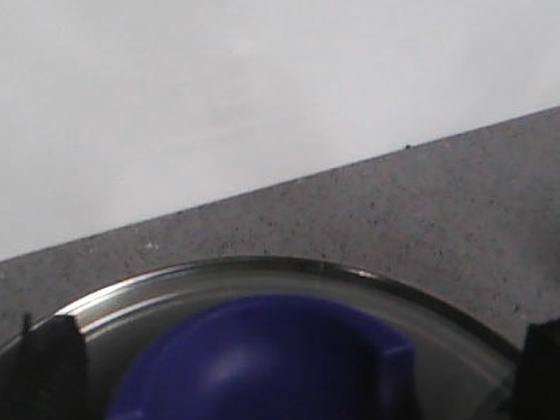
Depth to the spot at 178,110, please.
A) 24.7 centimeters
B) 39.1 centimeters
B

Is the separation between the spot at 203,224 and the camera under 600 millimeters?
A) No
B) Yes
B

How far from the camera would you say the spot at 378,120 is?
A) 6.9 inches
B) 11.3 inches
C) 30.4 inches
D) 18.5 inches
D

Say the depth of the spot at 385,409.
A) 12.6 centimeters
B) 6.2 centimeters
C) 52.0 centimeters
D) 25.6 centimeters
A

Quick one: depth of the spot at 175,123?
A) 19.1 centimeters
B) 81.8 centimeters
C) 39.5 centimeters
C

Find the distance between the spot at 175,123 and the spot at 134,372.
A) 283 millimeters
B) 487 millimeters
A

